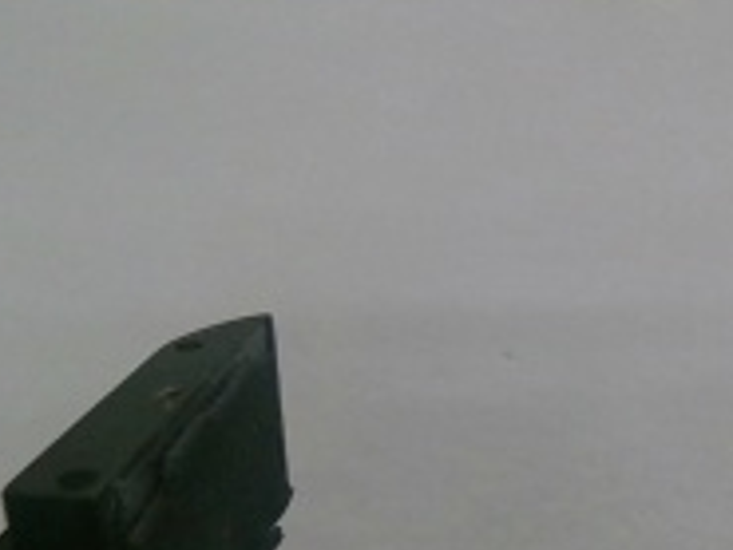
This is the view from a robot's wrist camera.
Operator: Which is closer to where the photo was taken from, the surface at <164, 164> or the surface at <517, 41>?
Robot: surface at <164, 164>
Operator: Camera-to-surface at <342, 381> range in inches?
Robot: 6.1
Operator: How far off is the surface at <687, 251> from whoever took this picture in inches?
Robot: 6.9
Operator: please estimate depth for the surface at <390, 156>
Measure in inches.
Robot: 7.8
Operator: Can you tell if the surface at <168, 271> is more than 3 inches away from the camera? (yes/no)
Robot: yes
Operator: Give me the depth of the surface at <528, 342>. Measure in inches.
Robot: 6.3
